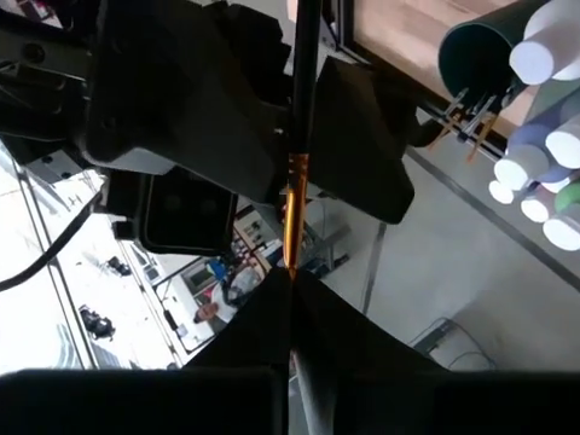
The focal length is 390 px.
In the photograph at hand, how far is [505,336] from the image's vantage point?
93.33 inches

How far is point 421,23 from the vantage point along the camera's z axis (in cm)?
51.0

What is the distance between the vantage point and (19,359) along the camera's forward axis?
305.4 centimetres

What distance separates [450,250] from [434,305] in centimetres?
73.7

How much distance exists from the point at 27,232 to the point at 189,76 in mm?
4240

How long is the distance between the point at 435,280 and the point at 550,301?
34.81 inches

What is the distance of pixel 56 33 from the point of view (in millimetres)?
127

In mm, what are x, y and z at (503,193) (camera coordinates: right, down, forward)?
(213, -23, 405)

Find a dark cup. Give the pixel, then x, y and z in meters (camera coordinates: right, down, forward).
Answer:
(483, 54), at (0.173, -0.146, 0.363)

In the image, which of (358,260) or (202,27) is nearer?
(202,27)

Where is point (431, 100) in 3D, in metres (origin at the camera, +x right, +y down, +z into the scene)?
(0.198, -0.163, 0.562)

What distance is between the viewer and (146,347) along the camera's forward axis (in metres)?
3.984

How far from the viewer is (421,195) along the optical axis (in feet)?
7.576

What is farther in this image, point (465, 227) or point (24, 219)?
point (24, 219)

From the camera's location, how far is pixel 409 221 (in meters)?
2.600

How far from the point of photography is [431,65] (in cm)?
53.5

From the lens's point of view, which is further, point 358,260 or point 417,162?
point 358,260

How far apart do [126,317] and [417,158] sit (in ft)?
10.820
